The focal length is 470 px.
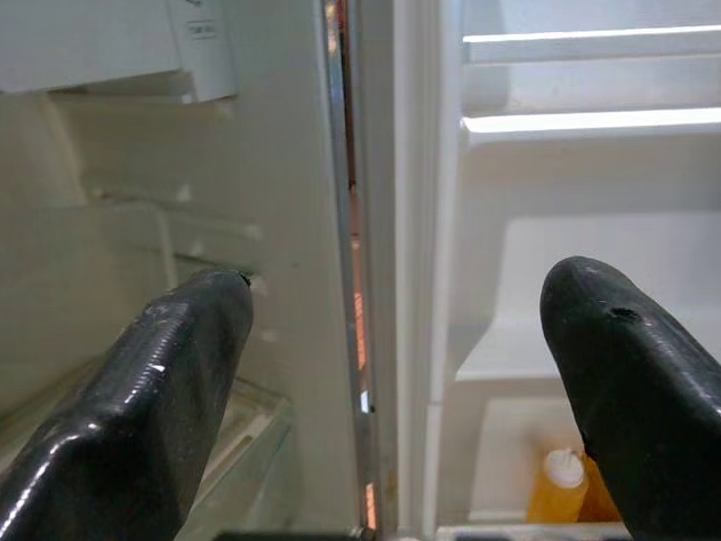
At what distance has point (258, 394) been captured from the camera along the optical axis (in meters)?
0.525

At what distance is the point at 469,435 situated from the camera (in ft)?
1.682

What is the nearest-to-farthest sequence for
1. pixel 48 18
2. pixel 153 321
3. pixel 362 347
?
1. pixel 153 321
2. pixel 48 18
3. pixel 362 347

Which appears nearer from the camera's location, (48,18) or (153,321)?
(153,321)

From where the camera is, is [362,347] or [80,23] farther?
[362,347]

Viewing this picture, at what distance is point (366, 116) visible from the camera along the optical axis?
0.330m

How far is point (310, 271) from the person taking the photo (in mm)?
426

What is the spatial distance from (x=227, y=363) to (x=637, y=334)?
69 mm

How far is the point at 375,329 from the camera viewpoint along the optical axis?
43.0 cm

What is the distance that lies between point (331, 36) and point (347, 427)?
0.390 metres

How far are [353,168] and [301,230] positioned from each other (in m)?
0.079

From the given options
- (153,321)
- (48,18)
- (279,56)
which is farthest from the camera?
(279,56)

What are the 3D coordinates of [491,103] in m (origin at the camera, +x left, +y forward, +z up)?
(-0.091, 0.318, 0.115)

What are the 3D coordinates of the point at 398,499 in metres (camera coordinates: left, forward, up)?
(-0.039, 0.483, -0.238)

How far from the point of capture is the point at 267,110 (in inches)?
14.22

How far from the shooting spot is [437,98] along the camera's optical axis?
259 mm

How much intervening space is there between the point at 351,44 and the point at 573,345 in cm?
28.5

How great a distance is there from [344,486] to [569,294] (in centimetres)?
55.3

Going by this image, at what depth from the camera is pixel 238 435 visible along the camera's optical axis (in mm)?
478

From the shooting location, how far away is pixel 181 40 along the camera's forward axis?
32.4 centimetres

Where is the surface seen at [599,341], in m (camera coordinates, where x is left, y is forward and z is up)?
(-0.039, 0.075, -0.012)

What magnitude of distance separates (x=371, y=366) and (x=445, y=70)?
0.953 feet

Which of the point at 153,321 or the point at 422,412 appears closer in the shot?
the point at 153,321
